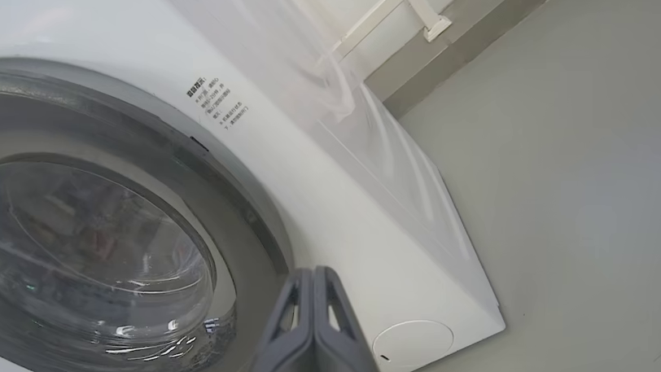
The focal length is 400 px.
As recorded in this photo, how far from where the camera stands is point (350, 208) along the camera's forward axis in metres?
0.36

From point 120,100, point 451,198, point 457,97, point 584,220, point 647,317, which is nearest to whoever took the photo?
point 120,100

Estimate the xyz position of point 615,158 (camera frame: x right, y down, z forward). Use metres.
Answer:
(0.371, -0.036, 0.537)

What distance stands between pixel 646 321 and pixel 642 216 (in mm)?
127

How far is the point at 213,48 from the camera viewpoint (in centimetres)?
29.6

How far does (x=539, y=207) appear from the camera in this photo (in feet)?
1.87

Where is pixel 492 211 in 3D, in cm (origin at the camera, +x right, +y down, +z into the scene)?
(24.8, 3.9, 61.9)

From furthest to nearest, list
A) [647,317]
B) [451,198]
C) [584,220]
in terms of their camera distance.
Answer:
[451,198]
[584,220]
[647,317]

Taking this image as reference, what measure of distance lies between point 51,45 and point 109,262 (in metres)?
0.26

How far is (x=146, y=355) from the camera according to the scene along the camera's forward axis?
0.47m

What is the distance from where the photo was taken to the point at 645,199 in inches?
18.53

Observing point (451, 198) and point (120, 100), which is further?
point (451, 198)

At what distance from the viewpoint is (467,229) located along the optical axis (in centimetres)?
62.6

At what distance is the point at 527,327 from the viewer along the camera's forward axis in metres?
0.47

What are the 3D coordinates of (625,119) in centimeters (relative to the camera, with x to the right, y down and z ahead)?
(40.5, -9.1, 56.7)

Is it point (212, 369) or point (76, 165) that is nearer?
point (76, 165)

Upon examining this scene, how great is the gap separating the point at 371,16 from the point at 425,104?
9.28 inches

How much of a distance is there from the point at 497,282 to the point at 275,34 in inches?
16.37

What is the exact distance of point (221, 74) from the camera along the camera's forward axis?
0.30 m

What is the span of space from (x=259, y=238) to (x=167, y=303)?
21.4 centimetres

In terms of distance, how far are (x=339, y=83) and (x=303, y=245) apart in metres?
0.24

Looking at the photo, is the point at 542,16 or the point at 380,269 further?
the point at 542,16

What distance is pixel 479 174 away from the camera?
69.3 centimetres
